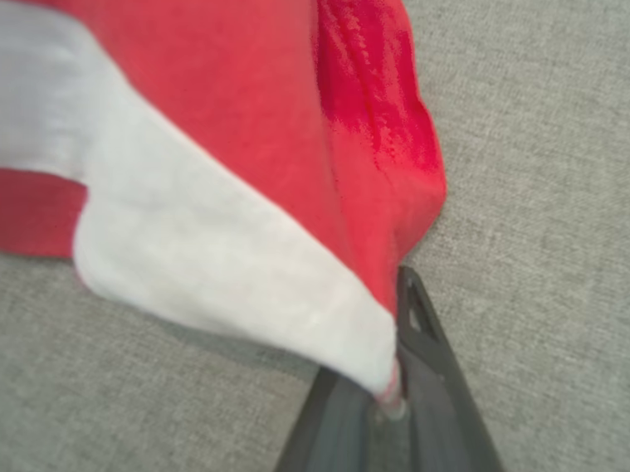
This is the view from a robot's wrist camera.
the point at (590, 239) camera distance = 3.7 in
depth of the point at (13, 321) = 4.5 in
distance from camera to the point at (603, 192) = 3.9 in
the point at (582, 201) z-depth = 3.9 in
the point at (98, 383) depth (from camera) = 4.1 in
